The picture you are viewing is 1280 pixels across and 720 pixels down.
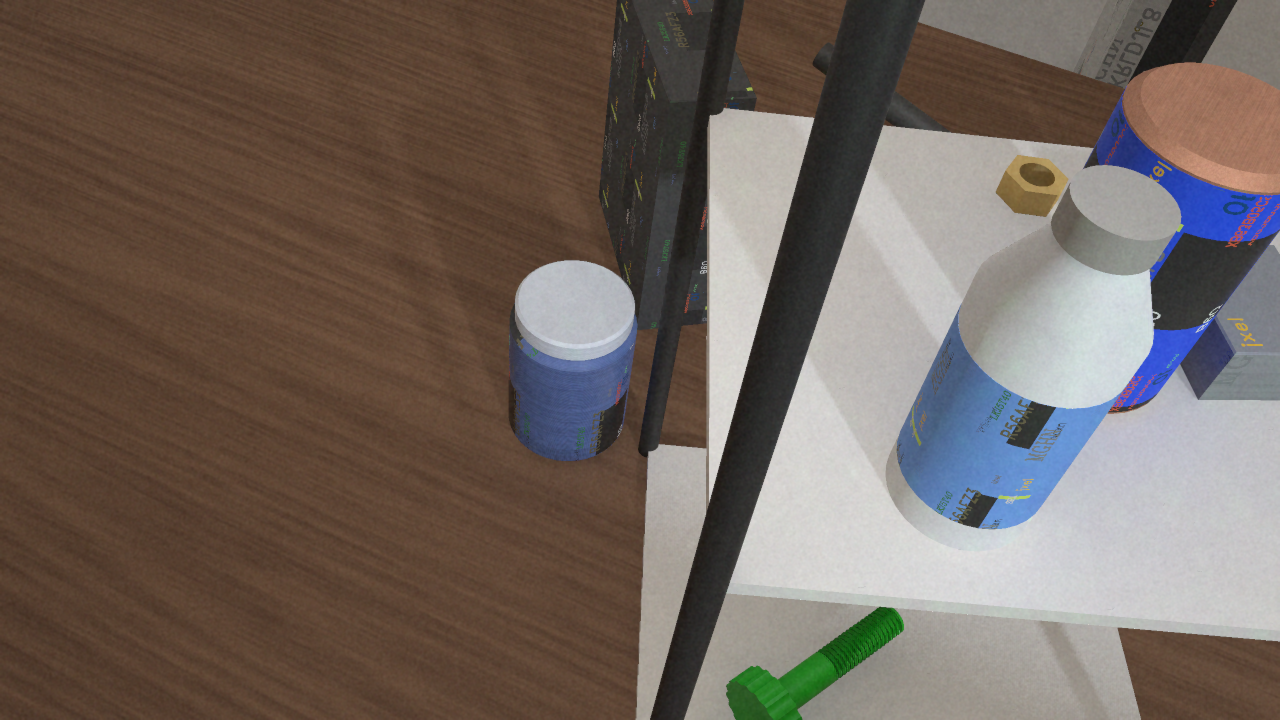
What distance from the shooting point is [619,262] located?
2.813 feet

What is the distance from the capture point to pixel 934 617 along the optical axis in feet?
2.241

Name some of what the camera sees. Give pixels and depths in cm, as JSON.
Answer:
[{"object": "bolt", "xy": [811, 674], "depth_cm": 61.4}, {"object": "bottle", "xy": [1033, 362], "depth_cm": 31.0}]

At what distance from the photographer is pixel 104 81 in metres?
0.946

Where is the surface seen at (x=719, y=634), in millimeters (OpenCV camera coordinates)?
(48, 167, 661)

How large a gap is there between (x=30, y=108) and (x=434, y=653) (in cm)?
61.2

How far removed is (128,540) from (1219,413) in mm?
602

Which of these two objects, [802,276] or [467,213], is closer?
[802,276]

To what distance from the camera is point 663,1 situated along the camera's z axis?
2.397 ft

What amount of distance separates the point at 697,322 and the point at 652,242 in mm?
100

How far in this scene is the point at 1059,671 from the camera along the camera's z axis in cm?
66.8

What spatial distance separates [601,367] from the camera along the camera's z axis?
2.179ft

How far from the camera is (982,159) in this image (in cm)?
52.6

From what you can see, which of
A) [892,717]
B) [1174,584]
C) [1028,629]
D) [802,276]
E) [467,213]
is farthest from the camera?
[467,213]

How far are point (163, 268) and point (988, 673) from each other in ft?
2.111

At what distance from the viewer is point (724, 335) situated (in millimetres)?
436

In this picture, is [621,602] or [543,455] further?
[543,455]

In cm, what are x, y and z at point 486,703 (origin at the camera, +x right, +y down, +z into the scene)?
(-8.8, 19.8, 62.7)
